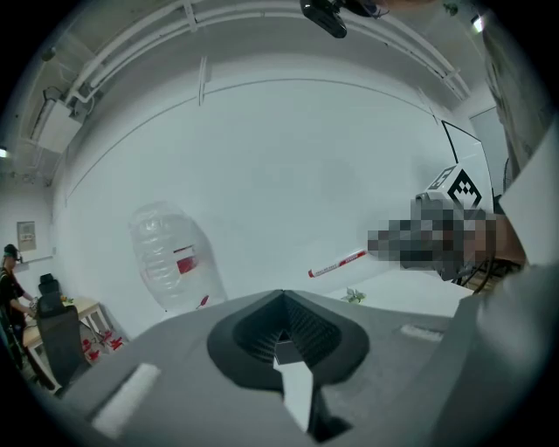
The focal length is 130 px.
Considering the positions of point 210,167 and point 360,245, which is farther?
point 360,245

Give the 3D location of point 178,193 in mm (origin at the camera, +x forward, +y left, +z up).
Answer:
(615, 564, 169)

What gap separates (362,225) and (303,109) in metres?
0.777

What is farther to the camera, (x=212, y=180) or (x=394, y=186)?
(x=394, y=186)

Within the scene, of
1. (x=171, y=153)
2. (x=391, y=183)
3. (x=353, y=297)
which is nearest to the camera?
(x=353, y=297)

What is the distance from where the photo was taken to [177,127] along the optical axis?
1.953ft

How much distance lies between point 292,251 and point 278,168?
43.3 cm

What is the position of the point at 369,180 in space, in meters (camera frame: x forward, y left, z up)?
(0.678, -0.533, 0.261)

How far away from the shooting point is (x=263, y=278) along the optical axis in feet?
2.162

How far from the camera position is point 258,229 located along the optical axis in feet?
2.135

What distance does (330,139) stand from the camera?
2.154 ft

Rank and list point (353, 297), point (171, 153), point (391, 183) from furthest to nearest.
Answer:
point (391, 183)
point (171, 153)
point (353, 297)

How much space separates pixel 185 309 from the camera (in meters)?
0.434

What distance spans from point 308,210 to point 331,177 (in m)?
0.225

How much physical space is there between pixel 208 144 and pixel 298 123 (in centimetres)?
52.1

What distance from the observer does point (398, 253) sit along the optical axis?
0.144 m

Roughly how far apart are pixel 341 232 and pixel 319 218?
5.82 inches

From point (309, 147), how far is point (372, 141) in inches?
17.97

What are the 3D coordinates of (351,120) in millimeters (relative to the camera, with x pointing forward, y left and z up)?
(661, -458, 665)

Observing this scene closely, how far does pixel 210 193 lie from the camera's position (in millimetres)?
630

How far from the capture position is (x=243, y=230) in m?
0.647

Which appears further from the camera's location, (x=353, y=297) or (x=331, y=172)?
(x=331, y=172)

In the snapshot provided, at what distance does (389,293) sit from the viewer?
451 mm
